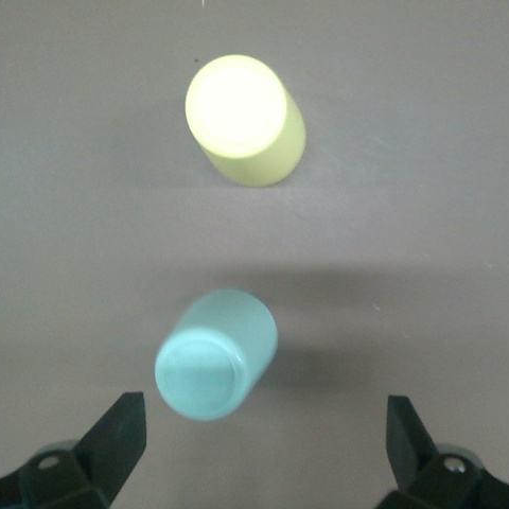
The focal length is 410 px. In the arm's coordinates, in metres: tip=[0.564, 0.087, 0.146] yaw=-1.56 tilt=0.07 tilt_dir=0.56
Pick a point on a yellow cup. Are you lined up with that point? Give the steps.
Yellow cup: at (244, 117)
Spot straight below the gripper: (289, 323)
Error right in the picture ≈ -0.019 m
Error up in the picture ≈ 0.131 m
Picture right, in the arm's axes = (cos(yaw), sin(yaw)) = (cos(-1.56), sin(-1.56)) = (0.011, -1.000)
Picture up, in the arm's axes = (-sin(yaw), cos(yaw)) = (1.000, 0.011)
Move = error right * picture right + error up * picture up = -0.019 * (0.011, -1.000) + 0.131 * (1.000, 0.011) = (0.131, 0.020) m
Target = tip + move = (0.564, 0.087) + (0.131, 0.020) = (0.695, 0.107) m
Distance to move = sqrt(0.131^2 + 0.020^2) = 0.133 m
Lined up (within 0.02 m)? 0.133 >= 0.02, so no
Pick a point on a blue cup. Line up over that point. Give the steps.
Blue cup: at (221, 347)
Spot straight below the gripper: (289, 323)
Error right in the picture ≈ -0.031 m
Error up in the picture ≈ 0.009 m (as if seen from straight overhead; perspective puts the point's pixel below the landing spot)
Picture right, in the arm's axes = (cos(yaw), sin(yaw)) = (cos(-1.56), sin(-1.56)) = (0.011, -1.000)
Picture up, in the arm's axes = (-sin(yaw), cos(yaw)) = (1.000, 0.011)
Move = error right * picture right + error up * picture up = -0.031 * (0.011, -1.000) + 0.009 * (1.000, 0.011) = (0.009, 0.031) m
Target = tip + move = (0.564, 0.087) + (0.009, 0.031) = (0.573, 0.118) m
Distance to move = sqrt(0.009^2 + 0.031^2) = 0.032 m
Lined up before moving (within 0.02 m)? 0.032 >= 0.02, so no
